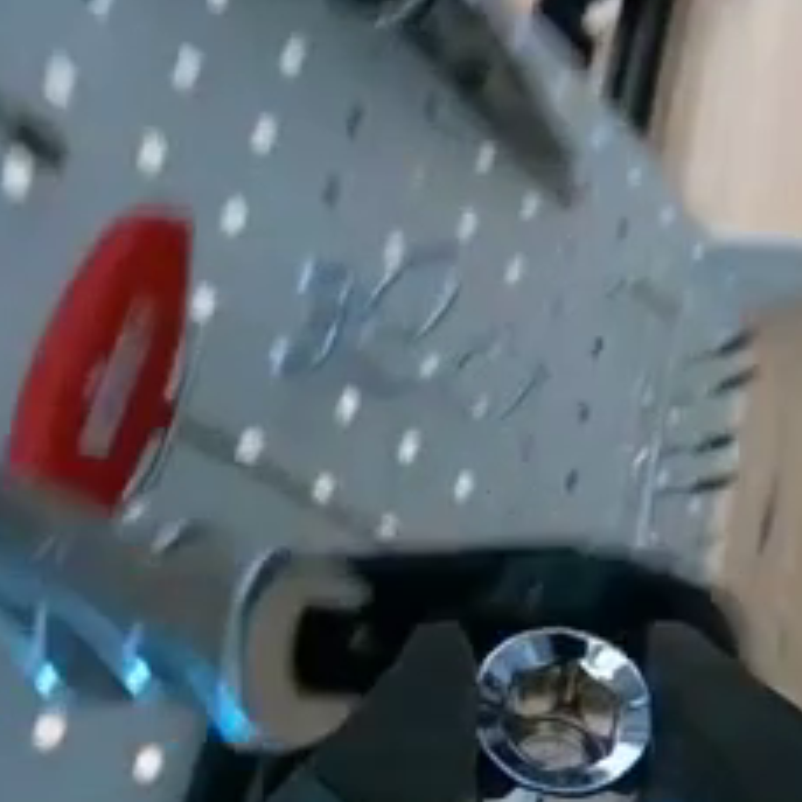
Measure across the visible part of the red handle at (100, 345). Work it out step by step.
Real size ≈ 2.6 cm
Edges: (49, 320), (174, 383)
Size in pixels = √((174 − 49)² + (383 − 320)²) = 140 px
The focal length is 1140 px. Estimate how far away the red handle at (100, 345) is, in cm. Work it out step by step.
Depth = focal length × real size ÷ size in pixels = 1140 × 2.6 ÷ 140 = 21.2 cm
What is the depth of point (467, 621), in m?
0.221
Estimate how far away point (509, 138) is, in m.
0.352
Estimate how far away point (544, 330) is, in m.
0.363
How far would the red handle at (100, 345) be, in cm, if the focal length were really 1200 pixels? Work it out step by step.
Depth = focal length × real size ÷ size in pixels = 1200 × 2.6 ÷ 140 = 22.3 cm
